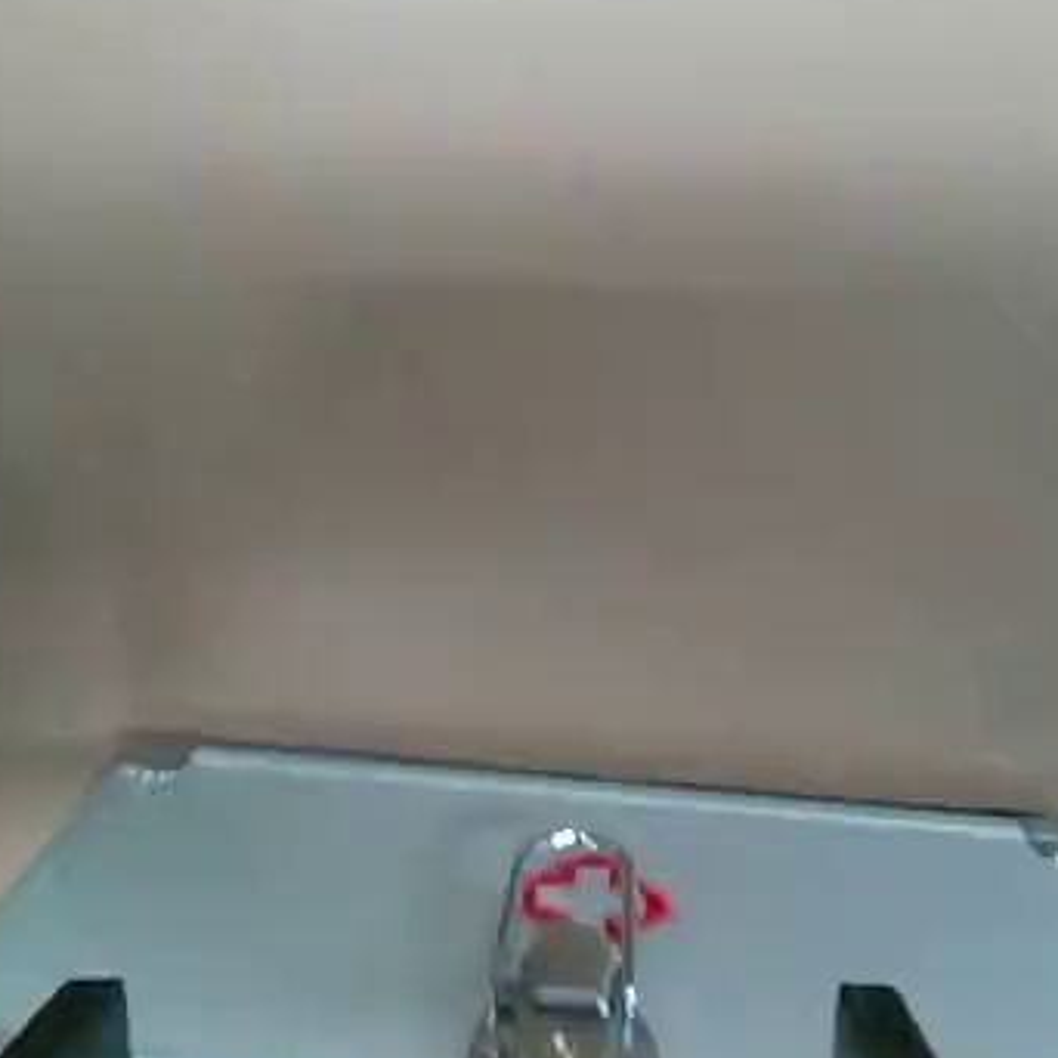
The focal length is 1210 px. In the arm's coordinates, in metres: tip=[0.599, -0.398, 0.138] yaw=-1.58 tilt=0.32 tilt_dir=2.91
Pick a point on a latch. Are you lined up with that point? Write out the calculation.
Latch: at (567, 994)
Going straight down, the gripper lands at: (568, 578)
Error right in the picture ≈ 0.005 m
Error up in the picture ≈ -0.042 m
Picture right, in the arm's axes = (cos(yaw), sin(yaw)) = (cos(-1.58), sin(-1.58)) = (-0.009, -1.000)
Picture up, in the arm's axes = (-sin(yaw), cos(yaw)) = (1.000, -0.009)
Move = error right * picture right + error up * picture up = 0.005 * (-0.009, -1.000) + (-0.042) * (1.000, -0.009) = (-0.042, -0.005) m
Target = tip + move = (0.599, -0.398) + (-0.042, -0.005) = (0.557, -0.403) m
Length of the move = sqrt((-0.042)^2 + (-0.005)^2) = 0.042 m
Lined up (within 0.02 m)? 0.042 >= 0.02, so no
